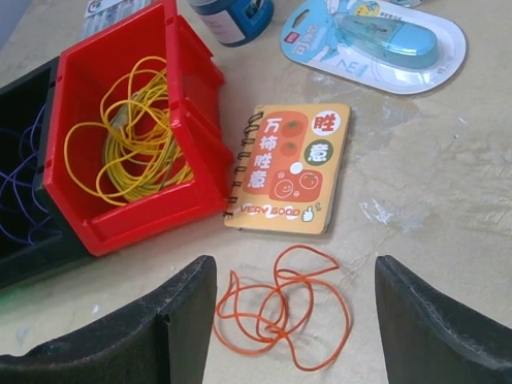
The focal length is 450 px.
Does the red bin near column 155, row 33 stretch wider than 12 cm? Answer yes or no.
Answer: Yes
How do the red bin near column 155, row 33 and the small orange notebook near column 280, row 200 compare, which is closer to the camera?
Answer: The small orange notebook
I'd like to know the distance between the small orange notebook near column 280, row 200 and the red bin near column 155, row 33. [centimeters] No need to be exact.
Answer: Approx. 19 cm
